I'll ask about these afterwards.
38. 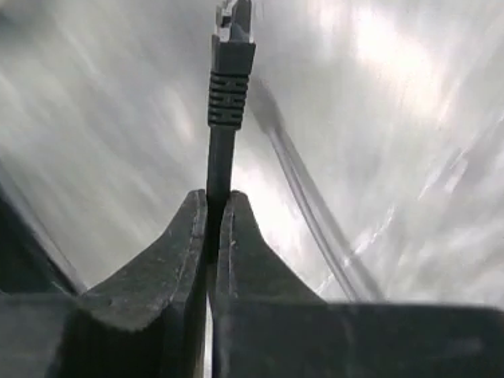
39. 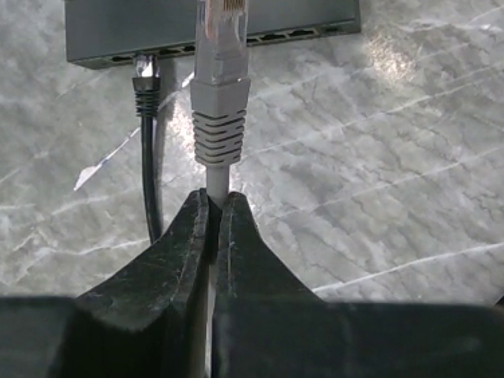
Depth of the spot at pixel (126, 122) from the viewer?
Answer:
303 millimetres
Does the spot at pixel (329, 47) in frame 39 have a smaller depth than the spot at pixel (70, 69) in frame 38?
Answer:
Yes
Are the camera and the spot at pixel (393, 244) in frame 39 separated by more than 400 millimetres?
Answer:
No
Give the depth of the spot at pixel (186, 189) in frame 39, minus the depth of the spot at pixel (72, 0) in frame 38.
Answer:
-169 millimetres
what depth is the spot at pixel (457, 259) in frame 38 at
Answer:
346 millimetres
